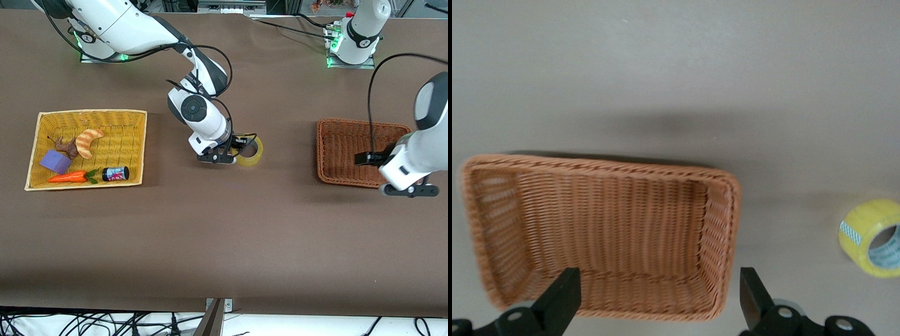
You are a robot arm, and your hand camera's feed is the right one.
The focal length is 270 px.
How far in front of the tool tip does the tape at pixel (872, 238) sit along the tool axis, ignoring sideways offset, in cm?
21.8 centimeters
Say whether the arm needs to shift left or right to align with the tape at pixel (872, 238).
Right
